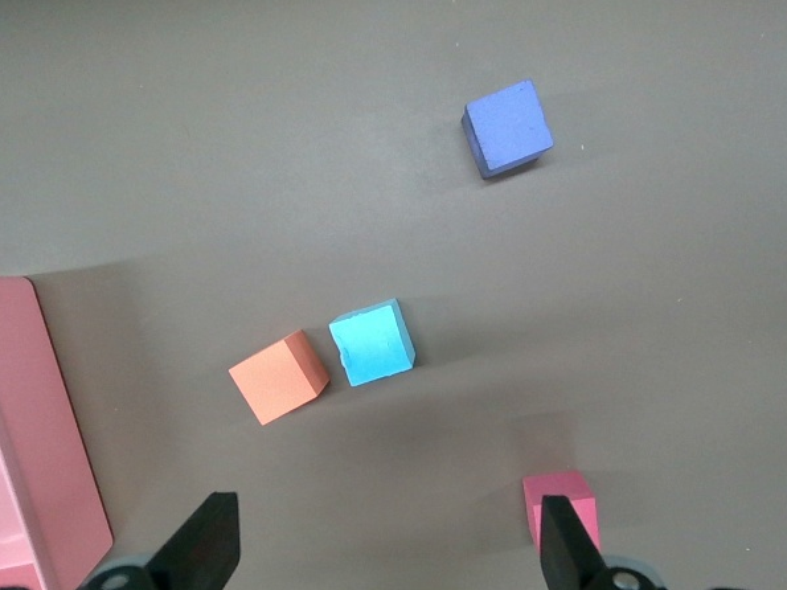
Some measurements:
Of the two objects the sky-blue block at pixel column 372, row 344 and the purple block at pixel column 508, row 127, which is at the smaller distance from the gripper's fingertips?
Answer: the sky-blue block
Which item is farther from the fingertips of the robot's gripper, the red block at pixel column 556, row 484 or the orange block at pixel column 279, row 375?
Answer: the red block
